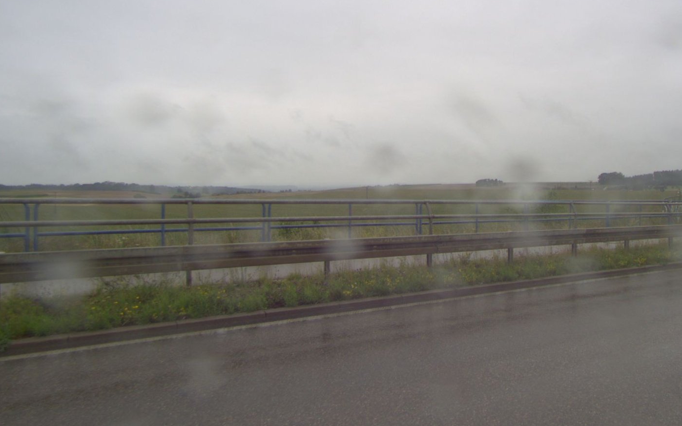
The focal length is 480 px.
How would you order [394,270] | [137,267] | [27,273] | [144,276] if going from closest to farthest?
[27,273] → [137,267] → [144,276] → [394,270]

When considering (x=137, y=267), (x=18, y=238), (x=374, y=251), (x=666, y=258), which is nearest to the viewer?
(x=137, y=267)

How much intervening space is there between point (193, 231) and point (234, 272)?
354cm

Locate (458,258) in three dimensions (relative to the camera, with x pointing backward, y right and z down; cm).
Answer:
(-902, 225, 83)

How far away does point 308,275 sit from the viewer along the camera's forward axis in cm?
742

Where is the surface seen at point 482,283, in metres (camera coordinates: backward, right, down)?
(-7.71, 2.31, 1.10)

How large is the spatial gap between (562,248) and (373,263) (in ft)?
15.5

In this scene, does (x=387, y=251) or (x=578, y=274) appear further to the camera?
(x=578, y=274)

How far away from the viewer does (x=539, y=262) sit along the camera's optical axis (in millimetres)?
8818

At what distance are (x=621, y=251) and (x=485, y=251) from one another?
347cm

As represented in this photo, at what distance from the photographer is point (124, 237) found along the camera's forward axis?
9.81m

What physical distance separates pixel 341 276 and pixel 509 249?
3.88 m

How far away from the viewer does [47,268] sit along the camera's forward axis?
18.1ft

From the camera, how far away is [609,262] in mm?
9530

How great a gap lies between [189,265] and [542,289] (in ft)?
20.3

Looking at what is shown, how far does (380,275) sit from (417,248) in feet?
2.45

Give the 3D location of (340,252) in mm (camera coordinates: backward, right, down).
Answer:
(-7159, 9, 557)

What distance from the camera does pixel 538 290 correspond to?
28.3 feet

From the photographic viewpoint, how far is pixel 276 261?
22.5 feet

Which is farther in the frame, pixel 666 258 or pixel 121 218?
pixel 666 258

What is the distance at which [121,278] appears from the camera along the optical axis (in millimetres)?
6267

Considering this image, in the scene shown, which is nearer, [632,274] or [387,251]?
[387,251]

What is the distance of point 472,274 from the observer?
7.88 meters
